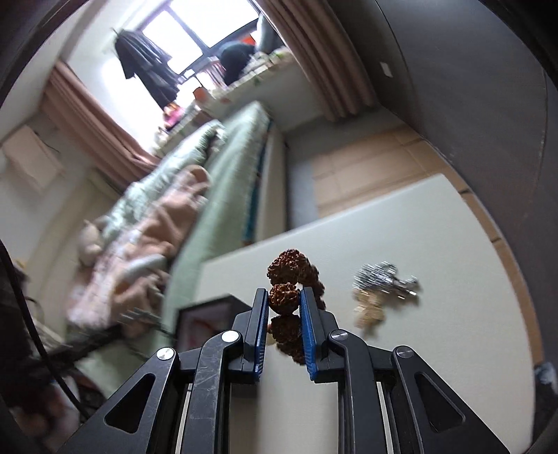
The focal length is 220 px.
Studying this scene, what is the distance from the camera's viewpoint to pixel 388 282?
0.629 feet

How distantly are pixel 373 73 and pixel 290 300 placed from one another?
1.586 m

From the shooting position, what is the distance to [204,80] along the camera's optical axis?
5.861 feet

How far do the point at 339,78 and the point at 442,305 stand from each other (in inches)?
58.82

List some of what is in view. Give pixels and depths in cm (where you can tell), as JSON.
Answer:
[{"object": "brown knobbly-seed bracelet", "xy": [284, 299]}, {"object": "worktop", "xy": [419, 244], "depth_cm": 20.0}]

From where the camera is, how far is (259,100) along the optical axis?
4.501ft

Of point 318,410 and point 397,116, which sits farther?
point 397,116

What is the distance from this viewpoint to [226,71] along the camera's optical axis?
53.64 inches

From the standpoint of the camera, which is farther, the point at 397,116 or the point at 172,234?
the point at 397,116

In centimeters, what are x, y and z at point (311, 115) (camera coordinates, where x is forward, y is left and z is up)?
(148.1, -23.1, 97.9)

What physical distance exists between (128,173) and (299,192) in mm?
1795

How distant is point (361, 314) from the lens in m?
0.196

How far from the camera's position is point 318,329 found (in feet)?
0.263

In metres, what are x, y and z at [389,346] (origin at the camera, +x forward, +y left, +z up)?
(0.162, -0.098, -0.097)

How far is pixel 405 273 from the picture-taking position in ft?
0.637

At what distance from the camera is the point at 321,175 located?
1.142 metres

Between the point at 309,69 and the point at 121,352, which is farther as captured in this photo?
the point at 309,69

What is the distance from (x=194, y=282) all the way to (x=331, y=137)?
4.409ft
